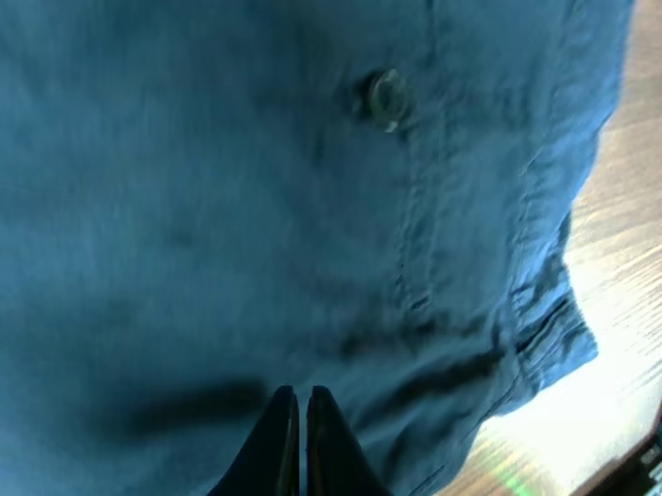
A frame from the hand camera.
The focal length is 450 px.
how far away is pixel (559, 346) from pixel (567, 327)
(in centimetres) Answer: 1.3 cm
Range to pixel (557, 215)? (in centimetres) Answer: 24.5 cm
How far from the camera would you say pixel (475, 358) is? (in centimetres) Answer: 24.7 cm
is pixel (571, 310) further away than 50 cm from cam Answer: no
